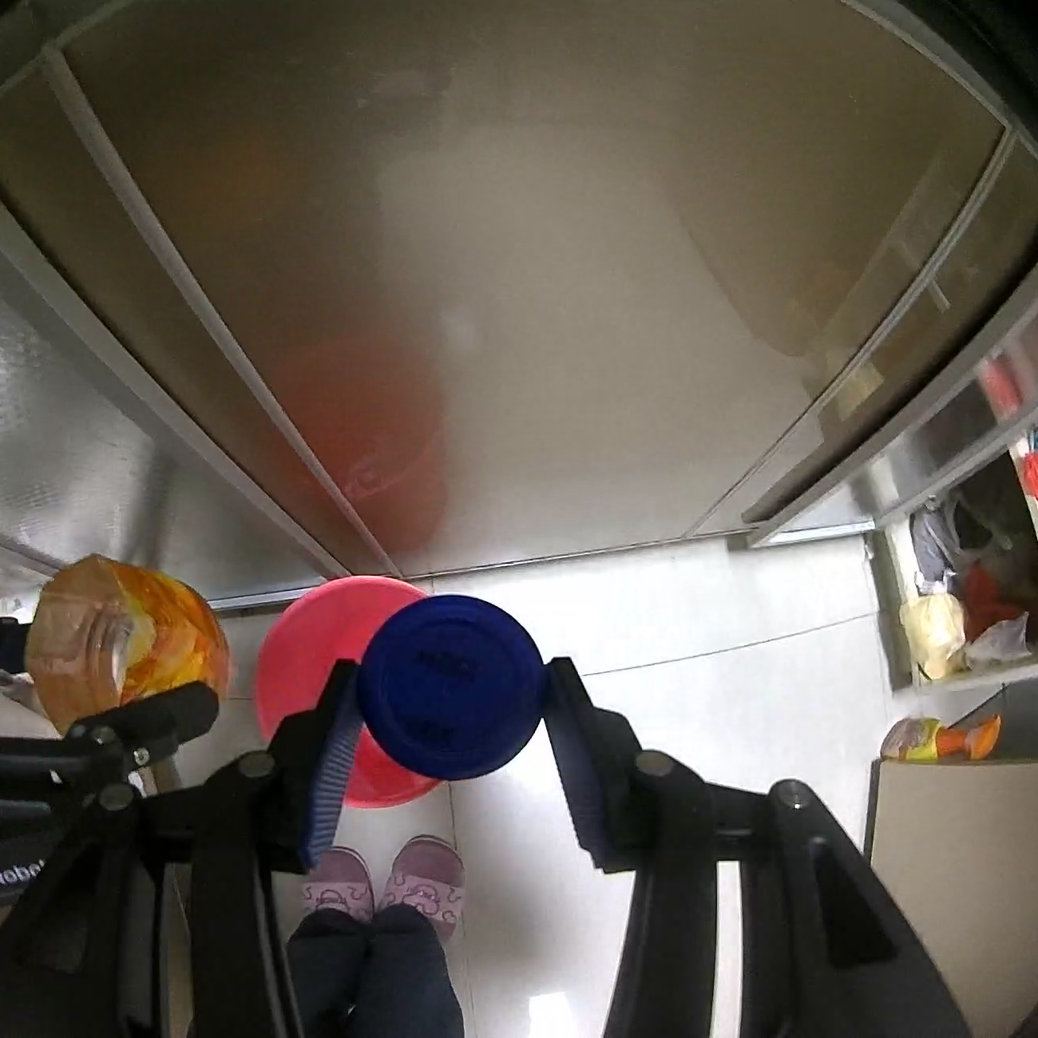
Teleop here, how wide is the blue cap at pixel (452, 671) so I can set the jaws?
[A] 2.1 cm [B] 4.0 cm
[B]
